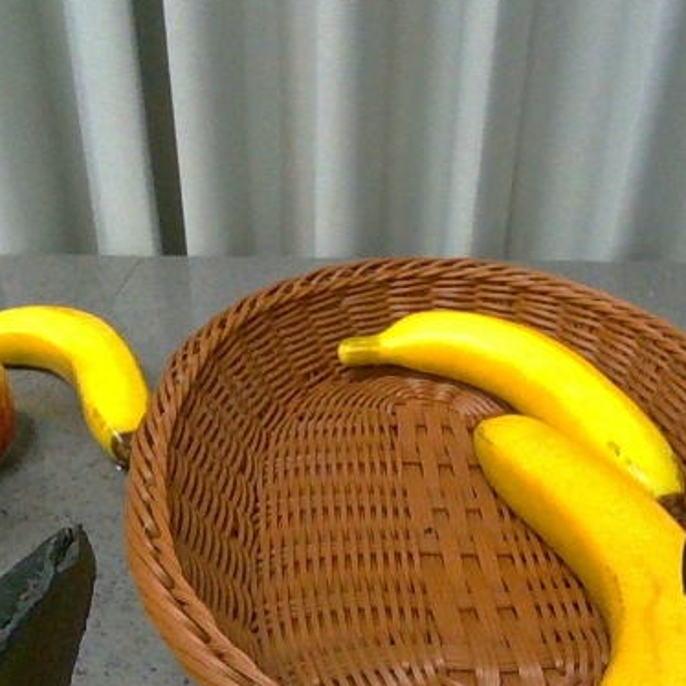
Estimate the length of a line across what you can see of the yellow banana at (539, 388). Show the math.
Real size ≈ 15.9 cm
Edges: (391, 325), (668, 444)
Size in the image = √((668 - 391)² + (444 - 325)²) = 301 px
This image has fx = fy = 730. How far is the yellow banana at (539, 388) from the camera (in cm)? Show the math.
Distance from the camera = focal length × real size / size in the image = 730 × 15.9 / 301 = 38.6 cm
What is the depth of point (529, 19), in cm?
56.5
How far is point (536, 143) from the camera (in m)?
0.63
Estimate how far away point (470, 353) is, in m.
0.40
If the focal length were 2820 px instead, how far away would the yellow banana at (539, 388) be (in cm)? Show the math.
Distance from the camera = focal length × real size / size in the image = 2820 × 15.9 / 301 = 149.0 cm
